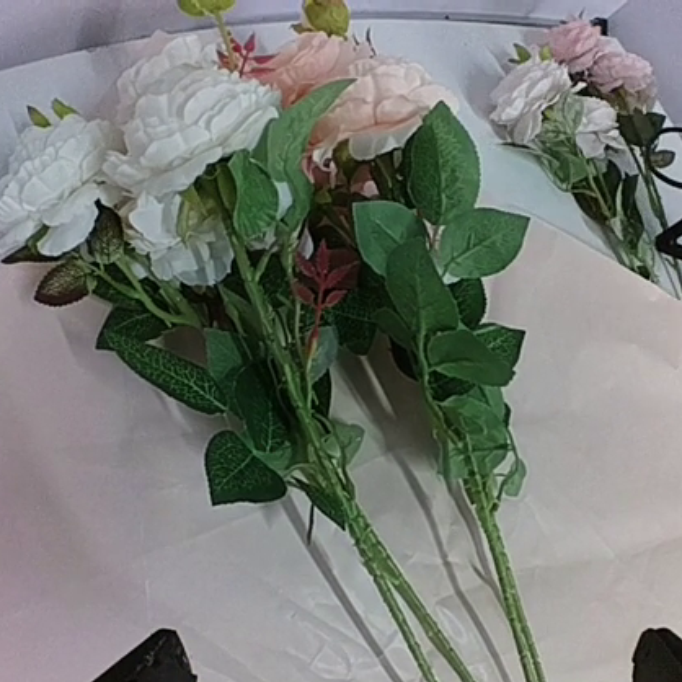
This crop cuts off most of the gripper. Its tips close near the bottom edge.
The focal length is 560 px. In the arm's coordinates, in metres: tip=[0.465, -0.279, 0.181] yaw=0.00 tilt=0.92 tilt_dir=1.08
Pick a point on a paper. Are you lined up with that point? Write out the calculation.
Paper: at (67, 537)
Going straight down, the gripper lands at: (220, 603)
Gap right in the image ~ -0.072 m
Gap up in the image ~ 0.022 m
Image right, in the arm's axes = (cos(yaw), sin(yaw)) = (cos(0.00), sin(0.00)) = (1.000, 0.000)
Image up, in the arm's axes = (-sin(yaw), cos(yaw)) = (0.000, 1.000)
Move = gap right * image right + gap up * image up = -0.072 * (1.000, 0.000) + 0.022 * (0.000, 1.000) = (-0.072, 0.022) m
Target = tip + move = (0.465, -0.279) + (-0.072, 0.022) = (0.393, -0.257) m
Distance to move = sqrt((-0.072)**2 + 0.022**2) = 0.075 m
Lined up (within 0.02 m)? 0.075 >= 0.02, so no
